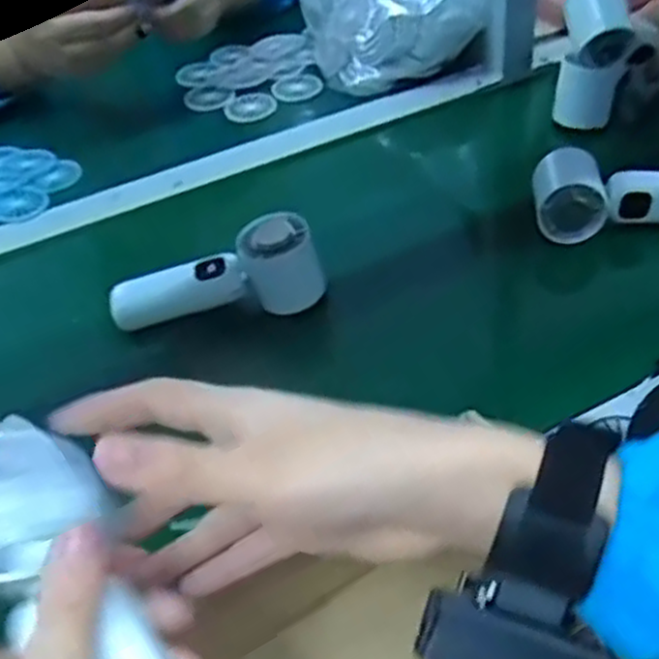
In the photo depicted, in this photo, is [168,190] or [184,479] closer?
[184,479]

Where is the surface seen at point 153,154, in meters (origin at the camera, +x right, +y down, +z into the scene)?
(-0.164, -0.160, 0.786)

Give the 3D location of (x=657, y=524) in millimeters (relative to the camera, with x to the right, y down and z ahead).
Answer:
(103, 61, 223)

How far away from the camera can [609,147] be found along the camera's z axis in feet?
2.978

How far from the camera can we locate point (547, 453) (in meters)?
0.255

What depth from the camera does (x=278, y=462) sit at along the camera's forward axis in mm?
257

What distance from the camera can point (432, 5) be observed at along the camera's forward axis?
2.601ft

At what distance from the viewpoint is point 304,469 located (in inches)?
10.03

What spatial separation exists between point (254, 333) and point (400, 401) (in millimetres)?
348

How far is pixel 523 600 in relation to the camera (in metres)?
0.257

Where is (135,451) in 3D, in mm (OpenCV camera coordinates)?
(-61, 40, 246)

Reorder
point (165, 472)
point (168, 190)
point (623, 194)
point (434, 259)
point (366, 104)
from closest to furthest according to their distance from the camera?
point (165, 472), point (623, 194), point (168, 190), point (366, 104), point (434, 259)

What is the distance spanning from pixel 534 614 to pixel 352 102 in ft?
2.216

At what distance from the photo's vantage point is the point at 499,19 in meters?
0.792

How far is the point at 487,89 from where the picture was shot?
2.782 feet

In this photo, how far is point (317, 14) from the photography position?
87.9cm

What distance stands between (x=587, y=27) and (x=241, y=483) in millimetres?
614

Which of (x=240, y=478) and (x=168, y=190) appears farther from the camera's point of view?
(x=168, y=190)

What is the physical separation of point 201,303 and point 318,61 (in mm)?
393

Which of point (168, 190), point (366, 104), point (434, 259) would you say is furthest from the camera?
point (434, 259)

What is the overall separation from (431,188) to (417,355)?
0.199 metres

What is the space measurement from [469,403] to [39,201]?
1.712ft

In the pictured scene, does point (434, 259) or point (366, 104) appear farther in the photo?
point (434, 259)
